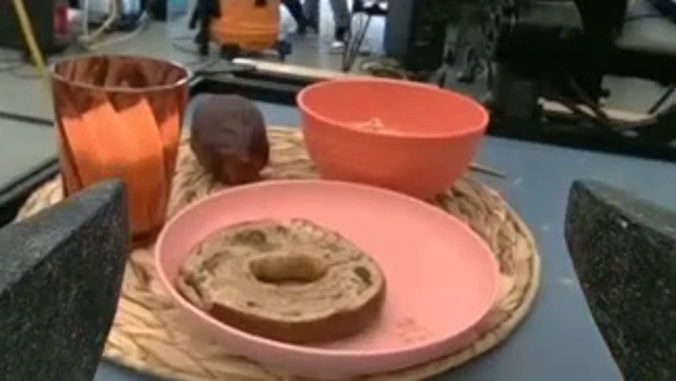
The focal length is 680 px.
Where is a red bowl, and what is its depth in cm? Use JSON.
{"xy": [430, 118], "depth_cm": 59.0}
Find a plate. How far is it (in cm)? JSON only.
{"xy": [436, 260], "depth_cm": 43.0}
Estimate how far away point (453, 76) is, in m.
0.885
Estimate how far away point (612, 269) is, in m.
0.095
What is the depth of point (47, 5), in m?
3.911
